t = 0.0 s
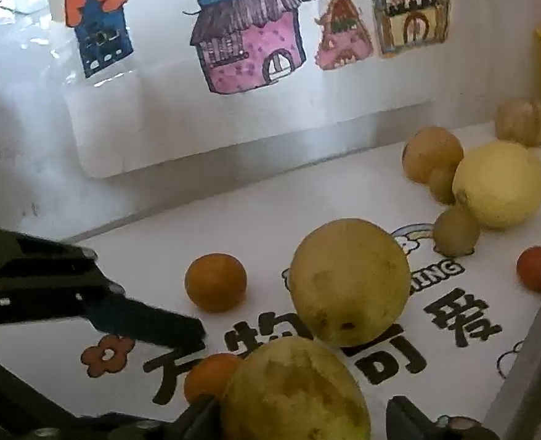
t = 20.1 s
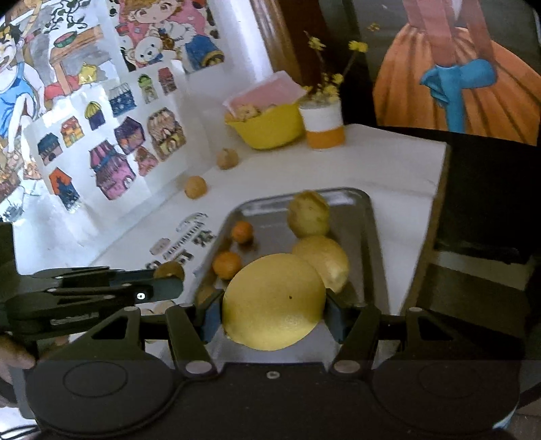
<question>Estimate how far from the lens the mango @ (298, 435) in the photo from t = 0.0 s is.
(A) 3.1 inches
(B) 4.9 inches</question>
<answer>(B) 4.9 inches</answer>
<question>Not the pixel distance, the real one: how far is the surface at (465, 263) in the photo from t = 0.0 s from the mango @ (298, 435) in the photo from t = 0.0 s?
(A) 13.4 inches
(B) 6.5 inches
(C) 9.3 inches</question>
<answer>(B) 6.5 inches</answer>
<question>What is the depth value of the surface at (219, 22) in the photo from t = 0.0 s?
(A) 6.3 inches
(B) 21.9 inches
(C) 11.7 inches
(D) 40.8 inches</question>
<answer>(C) 11.7 inches</answer>
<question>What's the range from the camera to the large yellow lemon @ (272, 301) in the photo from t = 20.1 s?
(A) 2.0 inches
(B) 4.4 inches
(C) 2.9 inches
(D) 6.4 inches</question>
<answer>(B) 4.4 inches</answer>
